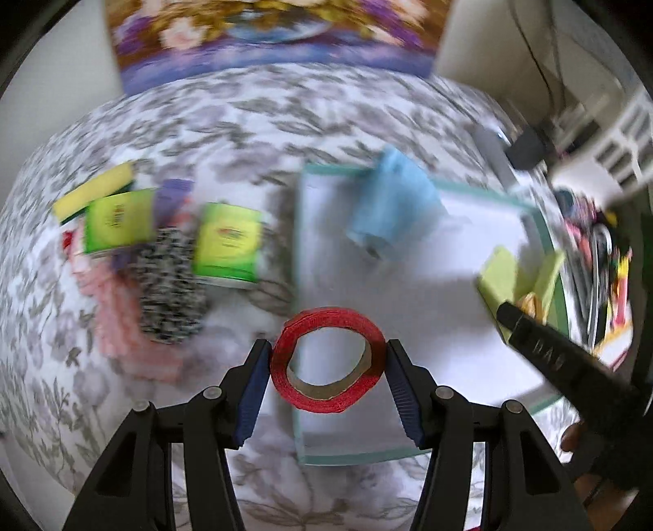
Of the green cloth at <514, 273> and the leopard-print scrunchie at <170, 294>, the more distant from the viewpoint is the green cloth.
Of the floral tablecloth at <285, 122> and the blue face mask at <391, 207>, the more distant from the viewpoint is the floral tablecloth.
Of the pink cloth at <118, 323> and the surface at <152, 177>, the more distant from the viewpoint is the surface at <152, 177>.
